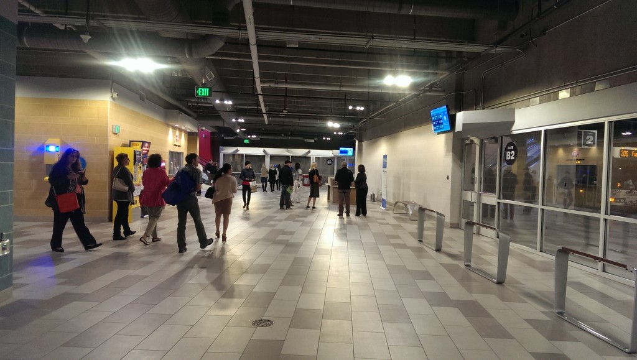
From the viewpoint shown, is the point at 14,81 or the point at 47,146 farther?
the point at 47,146

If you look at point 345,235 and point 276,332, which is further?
point 345,235

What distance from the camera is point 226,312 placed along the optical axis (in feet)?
11.3

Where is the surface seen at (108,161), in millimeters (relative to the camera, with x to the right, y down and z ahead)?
(-5067, -450, 8375)

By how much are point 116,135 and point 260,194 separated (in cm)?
989

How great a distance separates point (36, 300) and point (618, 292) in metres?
6.85

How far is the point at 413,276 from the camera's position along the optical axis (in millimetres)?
4785

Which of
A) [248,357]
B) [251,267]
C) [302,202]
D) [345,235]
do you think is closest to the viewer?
[248,357]

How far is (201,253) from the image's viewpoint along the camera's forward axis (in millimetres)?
5789

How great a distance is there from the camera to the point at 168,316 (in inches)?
131

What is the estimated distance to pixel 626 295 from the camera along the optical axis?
433cm

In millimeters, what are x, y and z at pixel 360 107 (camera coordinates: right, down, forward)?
(1744, -3023, 14414)

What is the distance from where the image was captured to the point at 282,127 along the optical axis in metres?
24.3

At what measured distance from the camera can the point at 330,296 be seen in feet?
13.1

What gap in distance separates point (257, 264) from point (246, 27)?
4354mm

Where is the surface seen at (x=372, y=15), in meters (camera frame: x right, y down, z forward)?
(1.17, -3.54, 7.46)

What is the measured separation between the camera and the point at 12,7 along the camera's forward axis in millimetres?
3621

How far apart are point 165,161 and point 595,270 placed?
12.3m

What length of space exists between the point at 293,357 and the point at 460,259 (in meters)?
4.09

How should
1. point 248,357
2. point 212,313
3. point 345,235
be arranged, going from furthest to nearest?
point 345,235, point 212,313, point 248,357

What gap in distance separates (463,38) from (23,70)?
10.3 m

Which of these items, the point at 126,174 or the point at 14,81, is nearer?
the point at 14,81

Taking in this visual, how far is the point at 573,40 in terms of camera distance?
18.0ft
